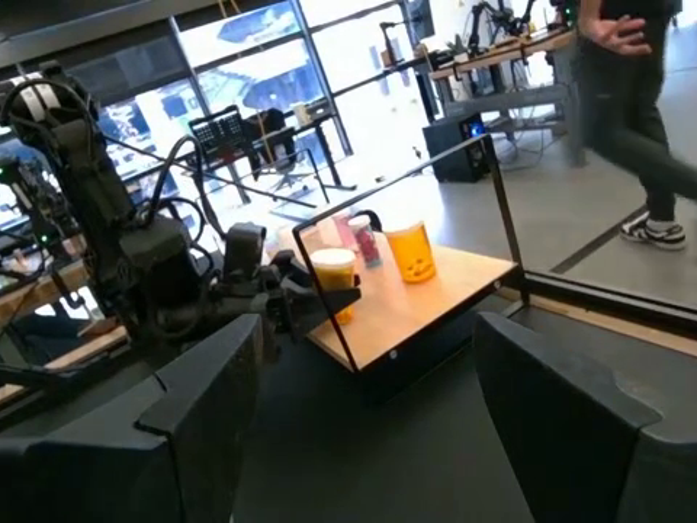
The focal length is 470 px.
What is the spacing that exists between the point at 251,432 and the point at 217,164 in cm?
328.8

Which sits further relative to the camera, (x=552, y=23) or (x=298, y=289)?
(x=552, y=23)

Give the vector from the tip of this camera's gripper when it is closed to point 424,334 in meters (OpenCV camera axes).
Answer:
(0.060, 0.048, 0.312)

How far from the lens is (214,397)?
0.240 feet

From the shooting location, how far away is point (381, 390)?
0.41m

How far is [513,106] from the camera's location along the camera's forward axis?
127.00 inches

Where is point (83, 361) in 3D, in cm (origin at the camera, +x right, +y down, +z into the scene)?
(-41.4, 15.5, 71.9)

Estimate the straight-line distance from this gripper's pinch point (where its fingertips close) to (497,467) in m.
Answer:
0.26

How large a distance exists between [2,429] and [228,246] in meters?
0.47

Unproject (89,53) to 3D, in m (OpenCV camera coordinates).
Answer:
(-2.024, -1.624, 3.562)

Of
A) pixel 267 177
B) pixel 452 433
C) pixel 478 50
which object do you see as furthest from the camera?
pixel 267 177

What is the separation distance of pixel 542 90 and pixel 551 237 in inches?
45.57

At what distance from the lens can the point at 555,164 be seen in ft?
11.08

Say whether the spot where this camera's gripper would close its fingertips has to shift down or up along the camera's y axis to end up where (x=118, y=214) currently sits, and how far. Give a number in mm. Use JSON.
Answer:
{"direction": "up", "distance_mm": 67}

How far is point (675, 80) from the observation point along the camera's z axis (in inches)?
150.70

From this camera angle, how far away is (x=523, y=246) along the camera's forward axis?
247.6 centimetres

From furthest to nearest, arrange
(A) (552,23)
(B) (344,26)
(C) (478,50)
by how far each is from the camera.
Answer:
(B) (344,26)
(C) (478,50)
(A) (552,23)

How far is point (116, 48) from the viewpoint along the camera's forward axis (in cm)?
363.9

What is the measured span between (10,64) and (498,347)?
14.300 ft

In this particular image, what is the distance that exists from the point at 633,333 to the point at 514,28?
3340 millimetres

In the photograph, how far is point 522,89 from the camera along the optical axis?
3180 mm

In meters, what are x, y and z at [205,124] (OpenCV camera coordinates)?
(-1.057, -1.010, 3.422)

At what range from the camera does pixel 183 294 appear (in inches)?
18.04

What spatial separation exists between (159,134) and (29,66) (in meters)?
1.01

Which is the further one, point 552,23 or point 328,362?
point 552,23

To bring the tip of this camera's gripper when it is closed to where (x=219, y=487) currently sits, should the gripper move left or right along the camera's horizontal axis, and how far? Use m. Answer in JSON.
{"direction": "left", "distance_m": 0.029}
